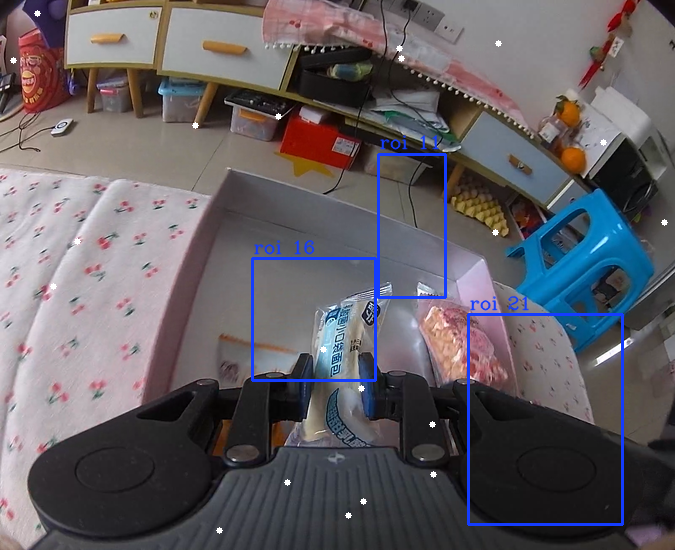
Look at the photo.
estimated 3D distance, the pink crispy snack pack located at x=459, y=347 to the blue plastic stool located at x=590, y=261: 78.5 centimeters
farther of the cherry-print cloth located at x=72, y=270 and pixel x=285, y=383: the cherry-print cloth located at x=72, y=270
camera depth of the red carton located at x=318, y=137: 83.3 centimeters
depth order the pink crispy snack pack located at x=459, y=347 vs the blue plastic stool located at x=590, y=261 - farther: the blue plastic stool
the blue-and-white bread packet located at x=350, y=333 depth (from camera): 15.0 centimeters
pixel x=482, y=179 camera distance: 118.7 centimeters
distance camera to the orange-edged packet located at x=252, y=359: 17.4 centimeters
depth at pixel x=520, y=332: 31.5 centimeters
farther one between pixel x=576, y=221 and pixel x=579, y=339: pixel x=576, y=221
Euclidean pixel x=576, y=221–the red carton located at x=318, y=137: 106.4 centimeters
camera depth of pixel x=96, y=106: 69.4 centimeters
